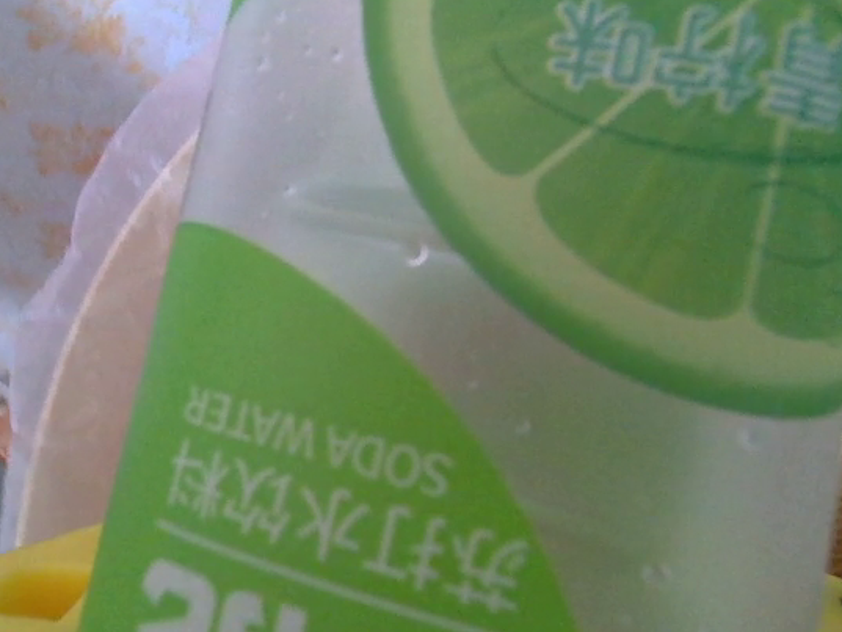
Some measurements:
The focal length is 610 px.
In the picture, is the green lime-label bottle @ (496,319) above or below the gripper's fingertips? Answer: above
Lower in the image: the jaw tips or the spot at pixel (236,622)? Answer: the spot at pixel (236,622)
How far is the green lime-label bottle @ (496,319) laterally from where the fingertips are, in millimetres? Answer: 11 millimetres right
